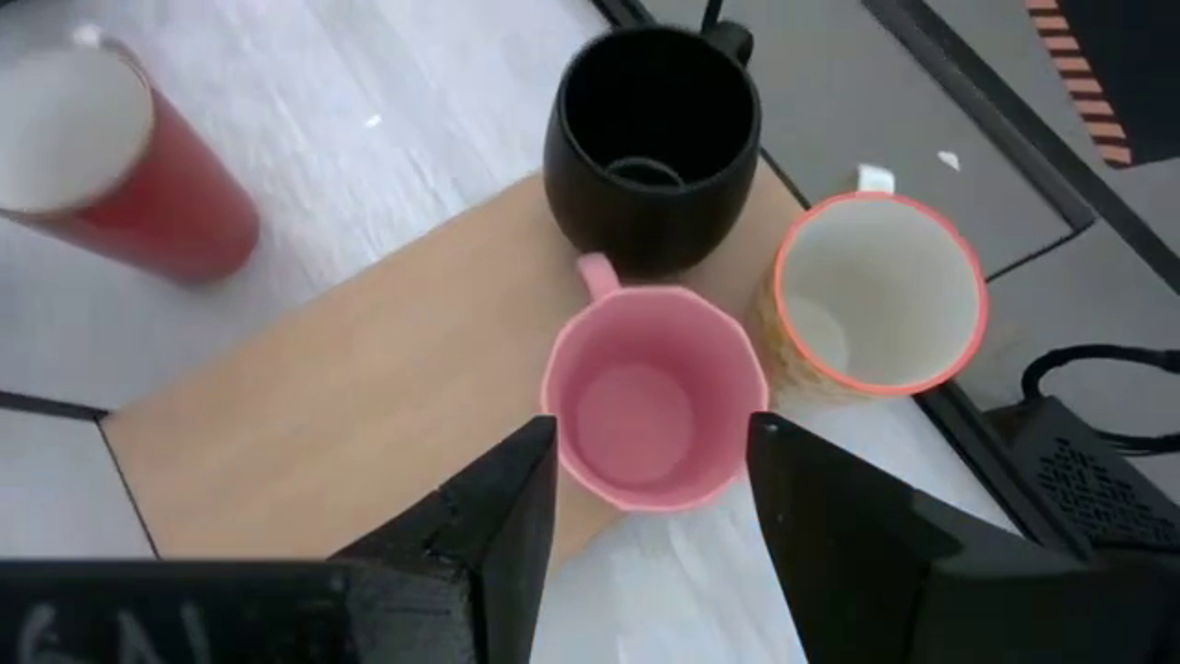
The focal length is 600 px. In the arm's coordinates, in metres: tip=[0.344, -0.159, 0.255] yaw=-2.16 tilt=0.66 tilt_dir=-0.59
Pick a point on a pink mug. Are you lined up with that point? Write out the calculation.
Pink mug: at (657, 410)
Going straight down, the gripper lands at: (610, 494)
Offset right in the picture ≈ 0.023 m
Offset up in the picture ≈ 0.041 m
Picture right, in the arm's axes = (cos(yaw), sin(yaw)) = (cos(-2.16), sin(-2.16)) = (-0.556, -0.831)
Picture up, in the arm's axes = (-sin(yaw), cos(yaw)) = (0.831, -0.556)
Move = offset right * picture right + offset up * picture up = 0.023 * (-0.556, -0.831) + 0.041 * (0.831, -0.556) = (0.021, -0.042) m
Goal = tip + move = (0.344, -0.159) + (0.021, -0.042) = (0.365, -0.201) m
Distance to move = sqrt(0.021^2 + (-0.042)^2) = 0.047 m
Lined up (within 0.02 m)? 0.047 >= 0.02, so no
